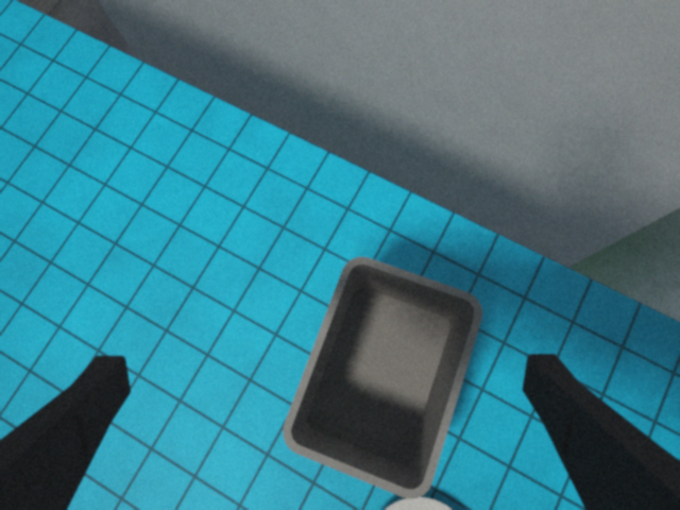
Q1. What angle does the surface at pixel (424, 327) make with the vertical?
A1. around 90°

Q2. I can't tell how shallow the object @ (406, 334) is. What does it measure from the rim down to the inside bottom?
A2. around 0.070 m

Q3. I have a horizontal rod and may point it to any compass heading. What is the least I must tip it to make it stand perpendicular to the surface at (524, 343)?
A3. around 90°

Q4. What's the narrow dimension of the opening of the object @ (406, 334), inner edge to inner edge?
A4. around 0.067 m

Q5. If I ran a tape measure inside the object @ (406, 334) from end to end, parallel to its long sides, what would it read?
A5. around 0.095 m

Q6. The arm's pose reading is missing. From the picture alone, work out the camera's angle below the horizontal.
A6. around 76°

